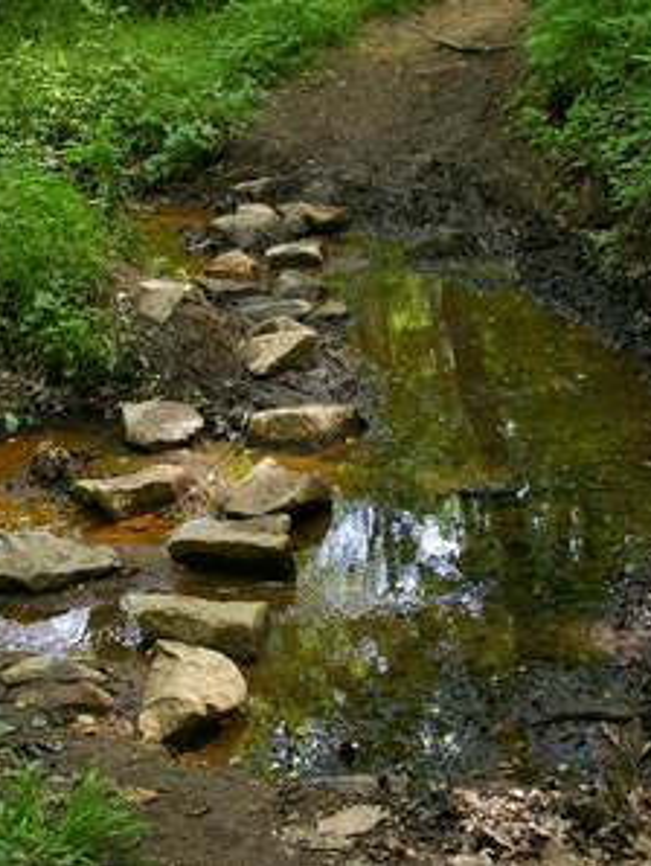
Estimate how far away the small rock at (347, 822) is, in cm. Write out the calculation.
Opposite edges: (316, 830), (388, 812)
Physical span ≈ 27.7 cm
Span in pixels = √((388 - 316)² + (830 - 812)²) = 74 px
Focal length ≈ 1060 px
Depth = focal length · physical span / span in pixels = 1060 · 27.7 / 74 = 396.8 cm
